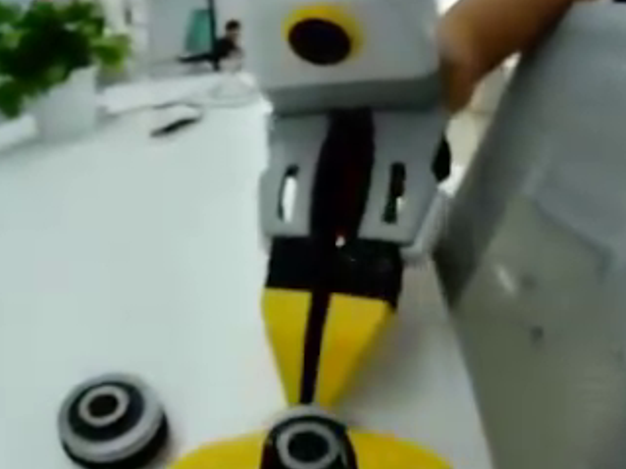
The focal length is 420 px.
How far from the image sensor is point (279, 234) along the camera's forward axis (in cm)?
16.4

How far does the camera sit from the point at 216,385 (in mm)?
167

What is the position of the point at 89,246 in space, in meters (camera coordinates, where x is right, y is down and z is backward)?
(-0.167, 0.008, -0.282)

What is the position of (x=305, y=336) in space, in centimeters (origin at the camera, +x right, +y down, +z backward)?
(-0.3, 3.6, -14.6)

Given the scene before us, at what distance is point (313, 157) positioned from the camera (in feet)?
0.56

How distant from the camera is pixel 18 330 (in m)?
0.19

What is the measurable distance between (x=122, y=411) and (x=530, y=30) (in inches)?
11.83

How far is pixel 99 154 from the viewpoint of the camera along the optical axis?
21.43 inches

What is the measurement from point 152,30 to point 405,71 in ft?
17.36

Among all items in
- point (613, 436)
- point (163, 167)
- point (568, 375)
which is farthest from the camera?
point (163, 167)

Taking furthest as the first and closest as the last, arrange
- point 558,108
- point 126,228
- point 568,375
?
point 126,228 → point 558,108 → point 568,375

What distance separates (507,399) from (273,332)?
11.6cm

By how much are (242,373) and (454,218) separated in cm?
19.0

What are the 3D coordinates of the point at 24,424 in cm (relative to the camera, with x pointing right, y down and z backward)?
(-12.3, 8.2, -13.4)

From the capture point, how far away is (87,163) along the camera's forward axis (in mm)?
498

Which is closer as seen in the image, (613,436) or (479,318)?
(613,436)

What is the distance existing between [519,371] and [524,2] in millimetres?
217

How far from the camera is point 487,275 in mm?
239

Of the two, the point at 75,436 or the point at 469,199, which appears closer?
the point at 75,436

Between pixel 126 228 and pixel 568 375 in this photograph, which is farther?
pixel 126 228

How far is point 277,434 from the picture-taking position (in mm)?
124

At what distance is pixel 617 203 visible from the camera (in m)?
0.16

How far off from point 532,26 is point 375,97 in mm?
154
